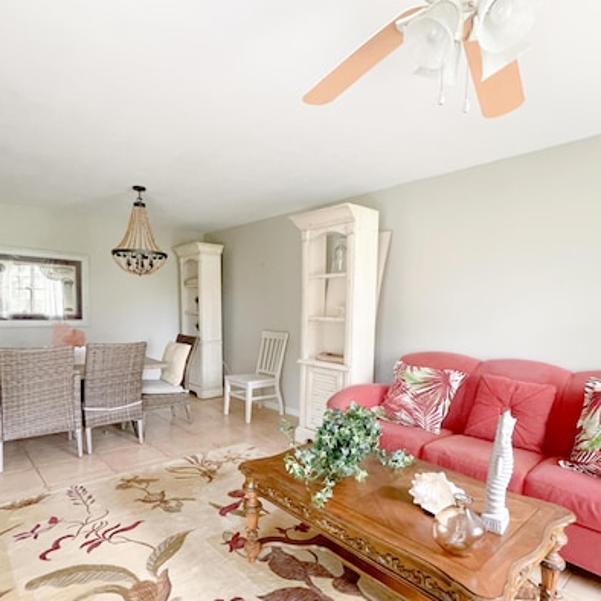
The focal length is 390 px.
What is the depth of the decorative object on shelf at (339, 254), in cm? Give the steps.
Edges: (339, 235), (337, 272)
Real span ≈ 36.1 cm
Span in pixels = √((339 − 337)² + (272 − 235)²) = 37 px
Distance from the camera = focal length × real span ÷ span in pixels = 390 × 36.1 ÷ 37 = 380.5 cm
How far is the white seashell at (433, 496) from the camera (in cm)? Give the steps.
Edges: (415, 473), (452, 506)
Real span ≈ 19.0 cm
Span in pixels = √((452 − 415)² + (506 − 473)²) = 50 px
Distance from the camera = focal length × real span ÷ span in pixels = 390 × 19.0 ÷ 50 = 148.2 cm
